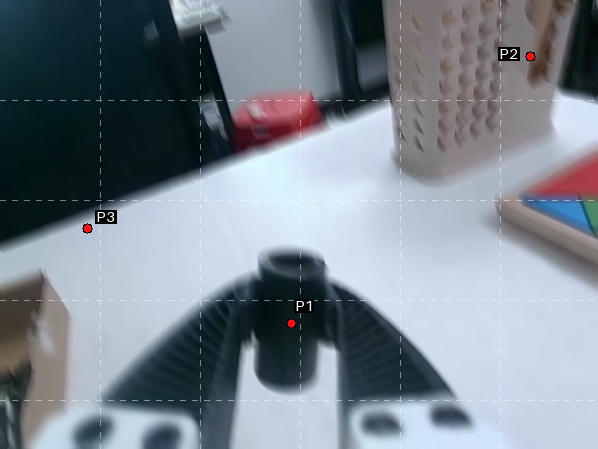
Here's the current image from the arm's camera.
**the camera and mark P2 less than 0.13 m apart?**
no

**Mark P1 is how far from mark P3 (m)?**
Estimated: 0.338 m.

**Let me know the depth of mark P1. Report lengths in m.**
It's 0.119 m away.

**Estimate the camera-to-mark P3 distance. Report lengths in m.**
About 0.391 m.

